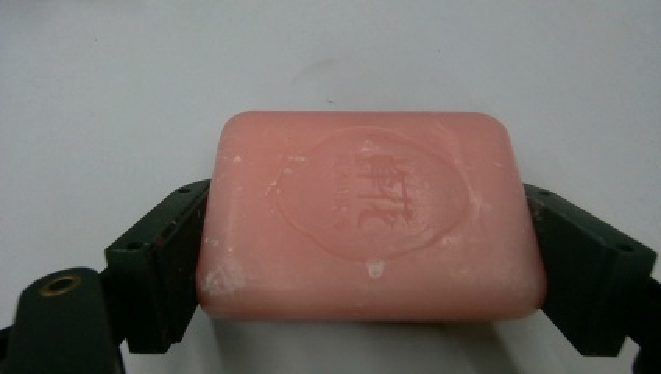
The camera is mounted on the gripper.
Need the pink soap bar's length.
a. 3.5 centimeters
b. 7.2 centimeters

b

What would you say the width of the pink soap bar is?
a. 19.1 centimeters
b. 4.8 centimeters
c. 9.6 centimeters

b

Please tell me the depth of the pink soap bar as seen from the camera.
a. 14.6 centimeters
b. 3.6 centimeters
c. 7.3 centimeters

c

